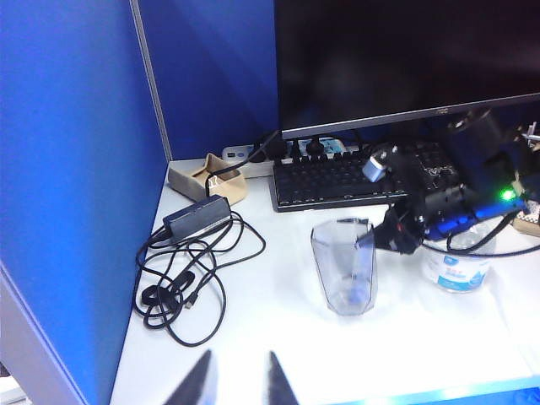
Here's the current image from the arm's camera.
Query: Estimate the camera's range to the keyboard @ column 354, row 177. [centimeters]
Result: 73cm.
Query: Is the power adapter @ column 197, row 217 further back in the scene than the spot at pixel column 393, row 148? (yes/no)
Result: Yes.
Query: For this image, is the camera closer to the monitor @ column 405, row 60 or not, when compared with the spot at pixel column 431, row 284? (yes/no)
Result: No.
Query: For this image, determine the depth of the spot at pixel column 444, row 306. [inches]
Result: 21in.
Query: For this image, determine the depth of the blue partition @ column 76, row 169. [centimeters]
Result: 40cm.
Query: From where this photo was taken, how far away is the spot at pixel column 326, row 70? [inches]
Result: 24in.
